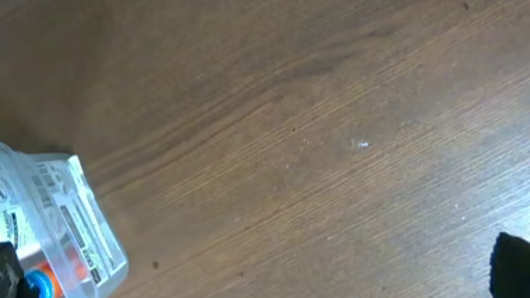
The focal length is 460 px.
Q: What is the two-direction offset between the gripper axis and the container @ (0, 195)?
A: Left: 14.6 cm, down: 9.5 cm
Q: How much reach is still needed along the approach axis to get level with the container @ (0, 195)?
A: 15.4 cm
